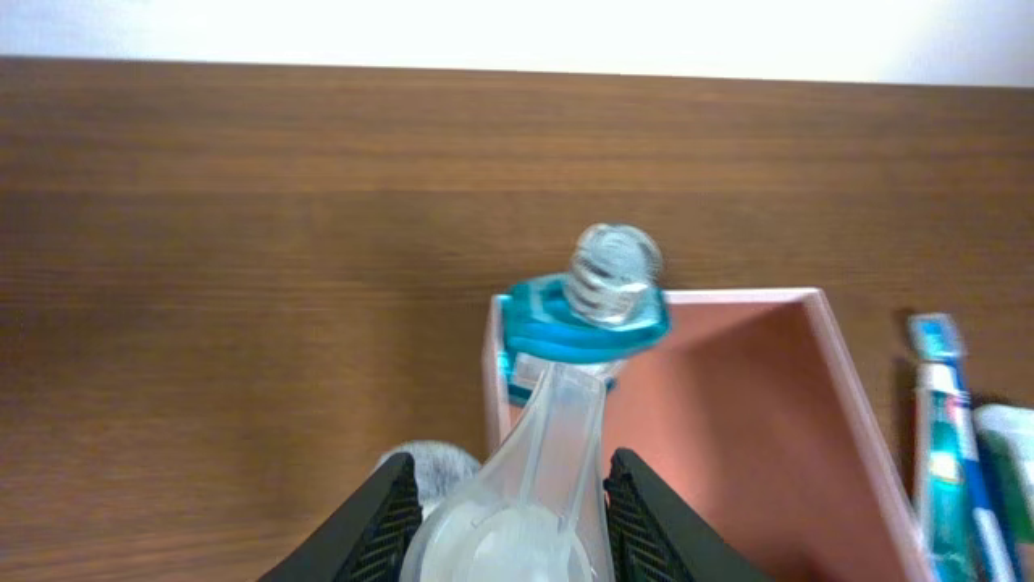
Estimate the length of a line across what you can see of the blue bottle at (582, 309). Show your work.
True size ≈ 7.5 cm
Opposite edges: (502, 326), (661, 294)
Size in pixels = √((661 − 502)² + (326 − 294)²) = 162 px
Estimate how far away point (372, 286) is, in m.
0.38
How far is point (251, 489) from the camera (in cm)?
30.8
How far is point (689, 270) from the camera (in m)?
0.42
